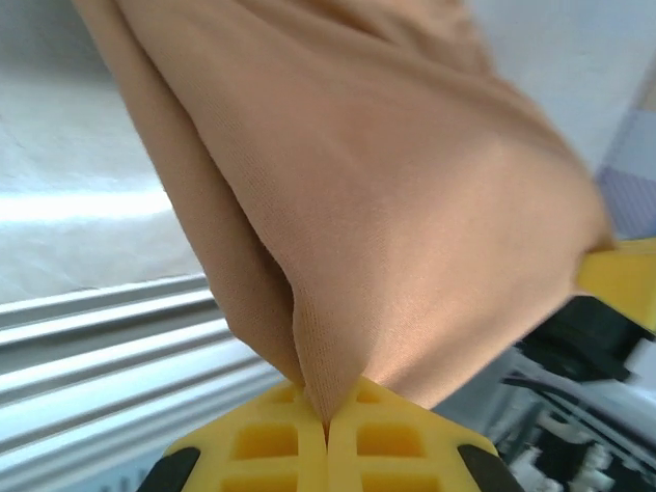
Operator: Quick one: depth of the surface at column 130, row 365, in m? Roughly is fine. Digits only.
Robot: 0.21
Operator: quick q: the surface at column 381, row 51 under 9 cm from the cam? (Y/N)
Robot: N
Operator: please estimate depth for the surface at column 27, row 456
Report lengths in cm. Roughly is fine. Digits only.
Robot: 20
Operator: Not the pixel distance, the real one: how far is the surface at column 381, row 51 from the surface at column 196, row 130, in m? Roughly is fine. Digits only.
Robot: 0.11
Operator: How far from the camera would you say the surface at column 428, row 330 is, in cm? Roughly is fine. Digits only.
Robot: 13
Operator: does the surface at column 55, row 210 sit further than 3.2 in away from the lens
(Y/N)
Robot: Y
